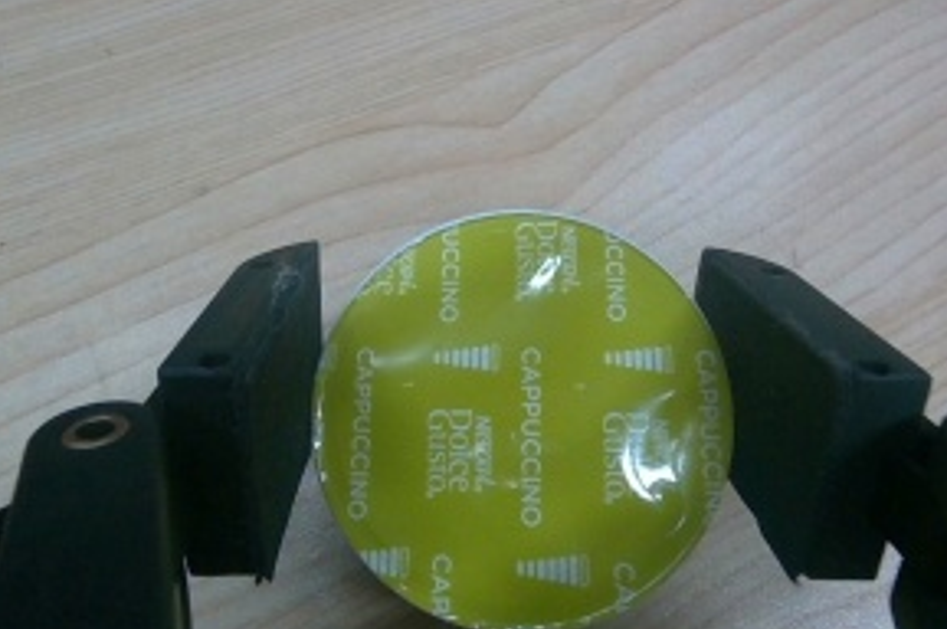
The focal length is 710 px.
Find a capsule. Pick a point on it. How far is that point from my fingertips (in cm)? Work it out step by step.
Where the fingertips would meet: pixel (503, 326), depth ≈ 11.4 cm
Capsule: pixel (519, 440), depth ≈ 8.3 cm
Ahead = object depth - fingertip depth = 8.3 - 11.4 = -3.1 cm
Right of the fingertips ≈ -0.1 cm
Down from the fingertips ≈ 1.1 cm
Straight-line distance = sqrt(ahead^2 + right^2 + down^2) = sqrt((-3.1)^2 + (-0.1)^2 + 1.1^2) = 3.3 cm
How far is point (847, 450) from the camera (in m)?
0.072
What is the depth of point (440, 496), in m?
0.082
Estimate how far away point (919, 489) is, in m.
0.069
